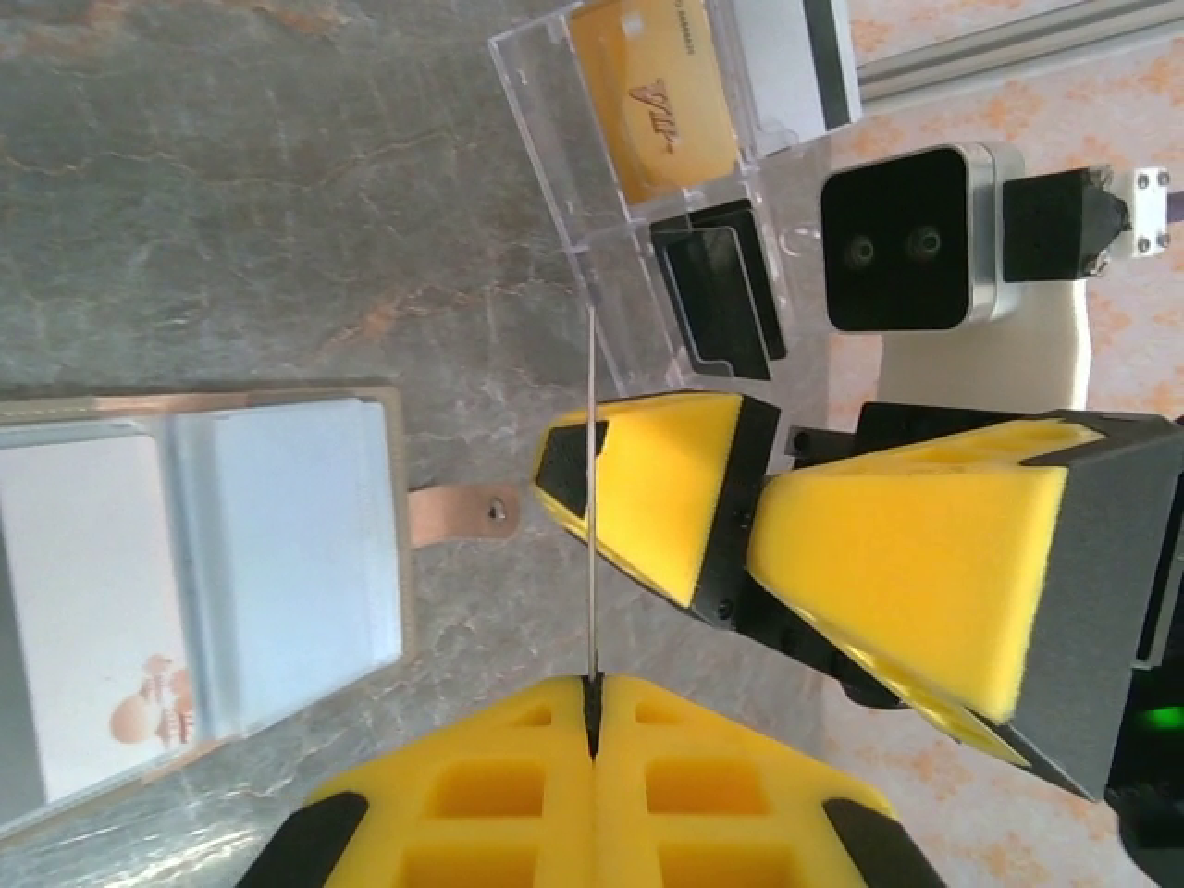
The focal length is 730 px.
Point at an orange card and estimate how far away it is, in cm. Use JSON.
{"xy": [648, 102], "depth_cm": 33.4}
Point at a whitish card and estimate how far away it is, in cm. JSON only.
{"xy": [74, 592], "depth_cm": 17.8}
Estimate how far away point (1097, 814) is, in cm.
61.8
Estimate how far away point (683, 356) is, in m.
0.41
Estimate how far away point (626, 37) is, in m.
0.32
